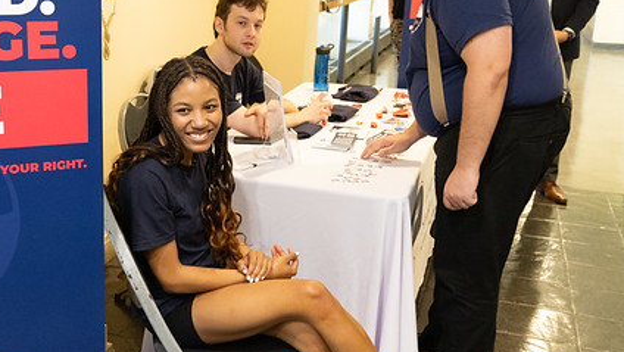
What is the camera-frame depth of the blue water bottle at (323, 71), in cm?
332.2
